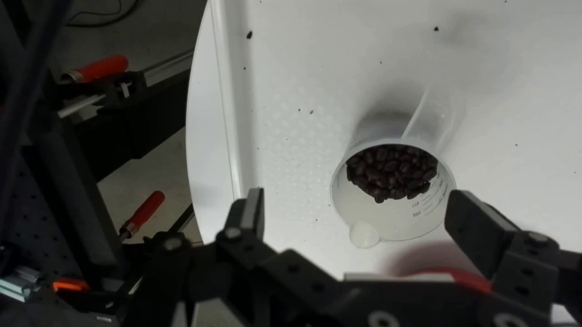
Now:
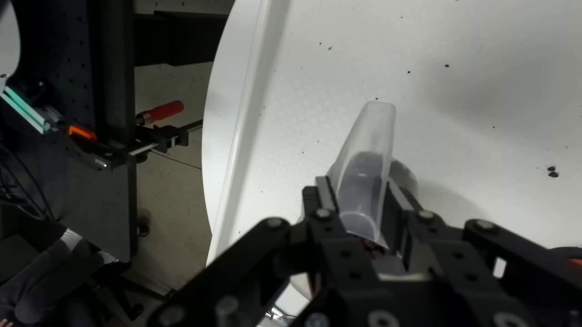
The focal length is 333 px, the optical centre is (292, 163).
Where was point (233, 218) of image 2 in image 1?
hidden
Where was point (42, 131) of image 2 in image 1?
[23, 300]
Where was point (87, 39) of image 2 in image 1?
[39, 192]
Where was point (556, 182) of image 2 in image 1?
out of view
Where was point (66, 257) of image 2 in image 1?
out of view
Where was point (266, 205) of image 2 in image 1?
hidden
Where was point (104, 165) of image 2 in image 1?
[109, 320]
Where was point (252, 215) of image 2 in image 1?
hidden
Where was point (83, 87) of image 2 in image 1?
[52, 239]
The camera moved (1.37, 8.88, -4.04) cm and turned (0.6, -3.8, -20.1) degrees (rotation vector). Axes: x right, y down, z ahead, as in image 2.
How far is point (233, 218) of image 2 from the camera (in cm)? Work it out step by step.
Match in image 1: hidden, so can't triangulate
Depth by eye ≈ 49.9 cm
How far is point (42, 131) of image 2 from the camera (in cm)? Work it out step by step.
Match in image 1: (23, 300)
Lens distortion: small
With the camera's turn undone = (23, 300) rotated by (-0.6, 3.8, 20.1) degrees = (28, 204)
Parallax in y = 204 - 131 = 73 px
Pixels from centre = 204 - 163 = 41 px
Depth = (focal length * move down - pixels from centre * move ahead) / parallax = (333 * 8.88 - 41 * (-4.04)) / 73 = (2957.04 - (-165.64)) / 73 = 3122.68 / 73 = 42.8 cm
